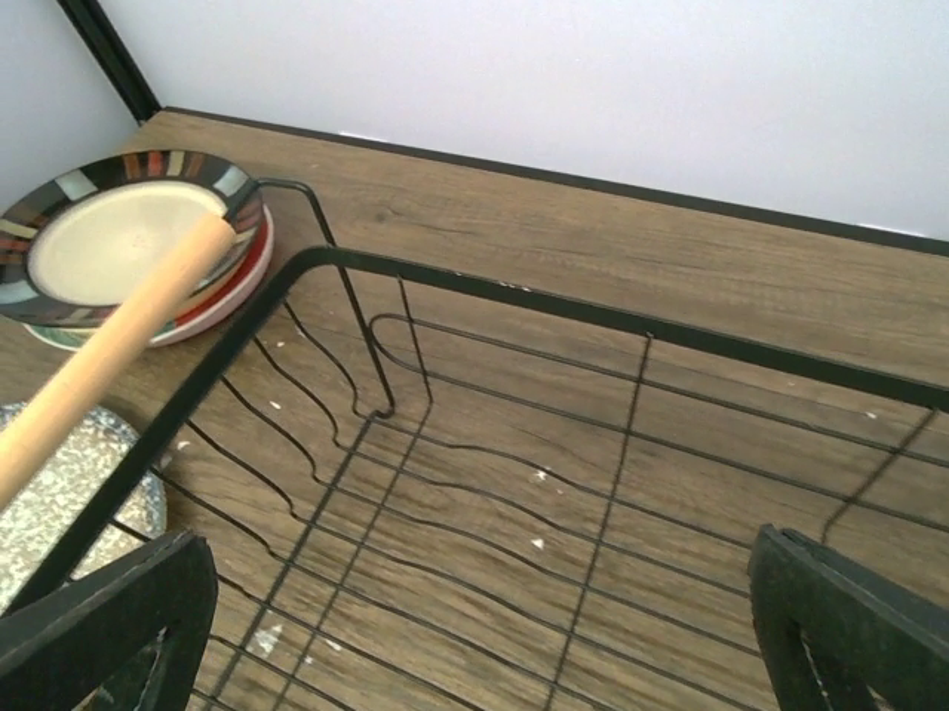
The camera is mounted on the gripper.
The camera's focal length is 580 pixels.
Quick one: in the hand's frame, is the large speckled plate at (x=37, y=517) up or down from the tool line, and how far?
Move 203 millimeters down.
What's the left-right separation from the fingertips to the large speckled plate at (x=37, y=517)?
Best guess: 311 millimeters left.
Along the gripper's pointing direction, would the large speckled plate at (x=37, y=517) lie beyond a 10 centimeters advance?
yep
